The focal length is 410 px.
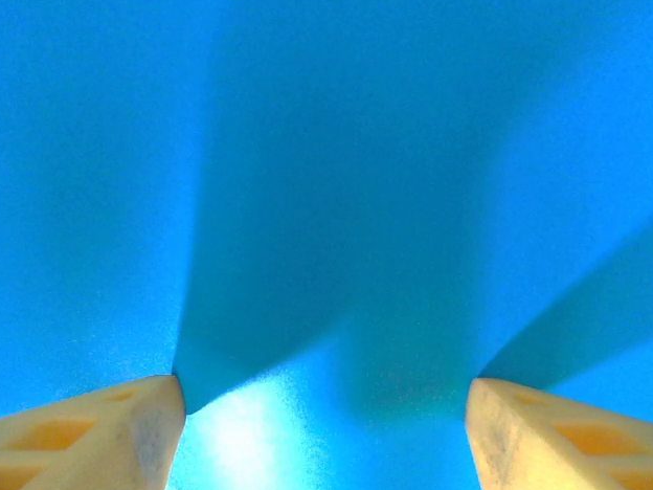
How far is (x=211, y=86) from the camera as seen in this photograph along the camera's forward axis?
6.9cm

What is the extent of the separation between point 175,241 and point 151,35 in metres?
0.036

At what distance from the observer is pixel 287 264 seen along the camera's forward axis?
80mm

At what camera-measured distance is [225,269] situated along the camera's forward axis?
81 mm

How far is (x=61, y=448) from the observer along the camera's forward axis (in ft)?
0.227

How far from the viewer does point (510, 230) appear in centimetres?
7.8

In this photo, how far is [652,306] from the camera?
0.084 metres

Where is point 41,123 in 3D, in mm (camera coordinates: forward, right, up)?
(71, -50, 21)

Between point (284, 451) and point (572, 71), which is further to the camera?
point (284, 451)

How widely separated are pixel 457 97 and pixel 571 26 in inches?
0.81

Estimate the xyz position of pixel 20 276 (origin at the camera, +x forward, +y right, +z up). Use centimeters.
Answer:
(8.1, -6.1, -0.6)

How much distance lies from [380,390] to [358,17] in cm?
7.3

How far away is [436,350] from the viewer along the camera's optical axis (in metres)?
0.087

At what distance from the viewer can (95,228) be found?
7.8cm

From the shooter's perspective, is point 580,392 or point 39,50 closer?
point 39,50

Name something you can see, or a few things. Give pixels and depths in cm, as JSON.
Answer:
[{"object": "paper", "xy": [328, 149], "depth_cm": 7.3}]

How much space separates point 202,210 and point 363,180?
3.0cm
